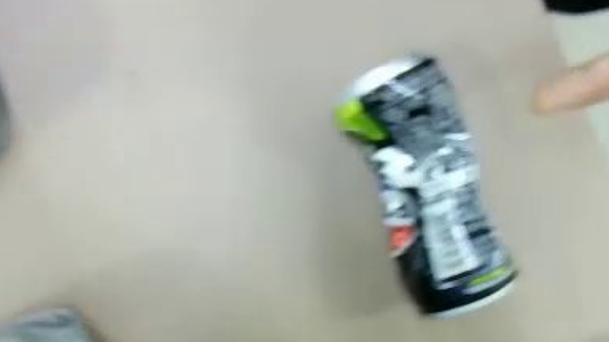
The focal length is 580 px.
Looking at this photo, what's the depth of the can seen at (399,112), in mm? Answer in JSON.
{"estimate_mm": 232}
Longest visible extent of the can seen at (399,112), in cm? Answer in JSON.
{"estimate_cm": 10.8}
